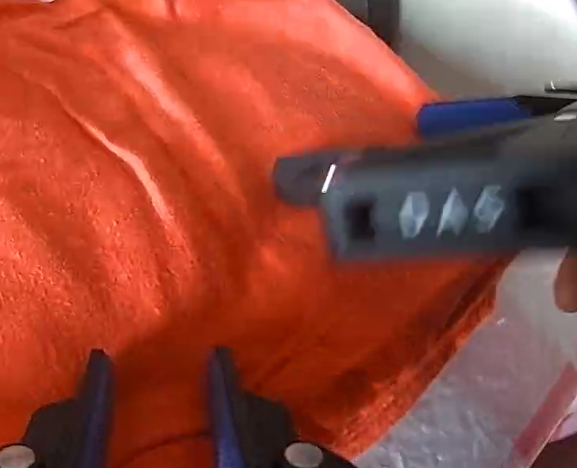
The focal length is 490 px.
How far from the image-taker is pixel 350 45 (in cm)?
24.5

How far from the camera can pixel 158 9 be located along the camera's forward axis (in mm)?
221

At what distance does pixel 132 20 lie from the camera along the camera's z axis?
209 millimetres

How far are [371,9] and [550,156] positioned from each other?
1032 millimetres

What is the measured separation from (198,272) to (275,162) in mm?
58

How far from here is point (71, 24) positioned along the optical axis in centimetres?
19.2

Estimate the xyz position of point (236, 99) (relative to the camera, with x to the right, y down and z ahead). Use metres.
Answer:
(-0.020, -0.056, 0.198)

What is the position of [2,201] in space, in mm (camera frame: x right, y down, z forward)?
(-86, -11, 131)

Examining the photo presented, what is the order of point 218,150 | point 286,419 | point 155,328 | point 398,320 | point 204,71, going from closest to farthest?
point 286,419, point 155,328, point 398,320, point 218,150, point 204,71

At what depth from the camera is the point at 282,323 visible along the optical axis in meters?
0.143

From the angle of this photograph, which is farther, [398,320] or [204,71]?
[204,71]

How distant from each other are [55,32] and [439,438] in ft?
0.719

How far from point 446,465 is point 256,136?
5.38 inches

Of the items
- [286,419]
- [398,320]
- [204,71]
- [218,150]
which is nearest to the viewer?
[286,419]

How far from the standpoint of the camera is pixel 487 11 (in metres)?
0.957

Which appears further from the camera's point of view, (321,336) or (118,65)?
(118,65)

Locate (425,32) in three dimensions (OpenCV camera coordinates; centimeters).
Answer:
(35.4, -47.4, 109.0)

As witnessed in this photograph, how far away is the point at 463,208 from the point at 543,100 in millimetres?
116

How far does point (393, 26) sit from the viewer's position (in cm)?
110.3

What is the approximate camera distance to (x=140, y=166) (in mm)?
160

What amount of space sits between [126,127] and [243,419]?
0.120 meters

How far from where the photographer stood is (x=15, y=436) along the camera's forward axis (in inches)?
3.62

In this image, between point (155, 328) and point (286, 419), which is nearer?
point (286, 419)
